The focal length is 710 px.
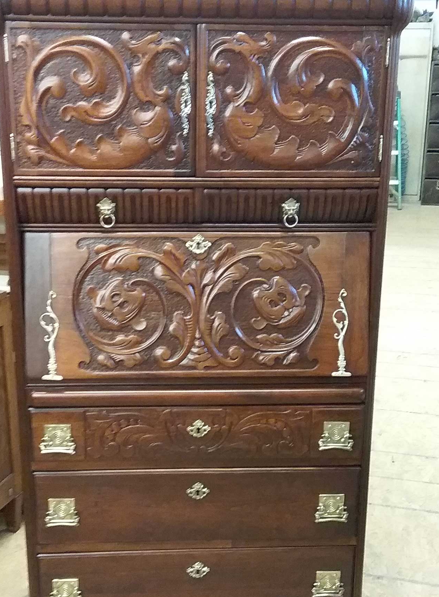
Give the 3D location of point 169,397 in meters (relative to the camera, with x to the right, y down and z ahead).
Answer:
(-0.10, 0.20, 1.41)

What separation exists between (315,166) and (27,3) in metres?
0.57

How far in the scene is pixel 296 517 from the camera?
4.93ft

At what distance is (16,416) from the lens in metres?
2.03

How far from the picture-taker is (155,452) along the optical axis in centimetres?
144

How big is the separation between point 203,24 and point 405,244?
4646 millimetres

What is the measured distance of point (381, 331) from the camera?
146 inches

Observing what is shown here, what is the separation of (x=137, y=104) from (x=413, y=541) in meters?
1.48

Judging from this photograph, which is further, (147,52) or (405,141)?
(405,141)

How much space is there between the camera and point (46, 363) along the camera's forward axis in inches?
53.8

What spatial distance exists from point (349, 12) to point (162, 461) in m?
0.92

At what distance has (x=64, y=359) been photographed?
53.9 inches

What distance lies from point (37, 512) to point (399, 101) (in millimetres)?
6839

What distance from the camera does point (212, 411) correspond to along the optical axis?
1.43 m

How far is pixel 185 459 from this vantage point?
1.46 metres

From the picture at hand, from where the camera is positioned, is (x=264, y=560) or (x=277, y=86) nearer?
(x=277, y=86)

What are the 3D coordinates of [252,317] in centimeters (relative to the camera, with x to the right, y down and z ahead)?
(6, 4, 140)

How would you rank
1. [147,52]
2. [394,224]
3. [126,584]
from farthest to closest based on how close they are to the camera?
[394,224], [126,584], [147,52]

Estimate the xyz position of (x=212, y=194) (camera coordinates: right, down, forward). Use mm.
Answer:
(-13, -191, 1318)

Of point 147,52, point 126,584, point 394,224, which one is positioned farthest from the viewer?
point 394,224

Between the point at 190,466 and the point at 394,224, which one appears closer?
the point at 190,466

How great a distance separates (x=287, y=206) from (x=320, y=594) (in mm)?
850

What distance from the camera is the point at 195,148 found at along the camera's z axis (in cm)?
130
